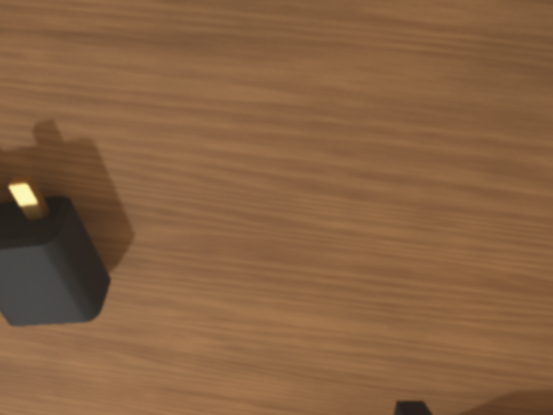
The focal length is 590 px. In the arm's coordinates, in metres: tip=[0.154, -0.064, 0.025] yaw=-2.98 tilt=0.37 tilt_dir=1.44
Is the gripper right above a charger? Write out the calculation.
Charger: pixel (32, 255)
Spot straight below the gripper: (222, 227)
Error right in the picture ≈ -0.059 m
Error up in the picture ≈ 0.001 m
Picture right, in the arm's axes = (cos(yaw), sin(yaw)) = (cos(-2.98), sin(-2.98)) = (-0.987, -0.161)
Picture up, in the arm's axes = (-sin(yaw), cos(yaw)) = (0.161, -0.987)
Move = error right · picture right + error up · picture up = -0.059 · (-0.987, -0.161) + 0.001 · (0.161, -0.987) = (0.058, 0.009) m
New position = tip + move = (0.154, -0.064) + (0.058, 0.009) = (0.212, -0.055) m
Distance to move = √(0.058² + 0.009²) = 0.059 m
Lined up (within 0.02 m)? 0.059 ≥ 0.02, so no
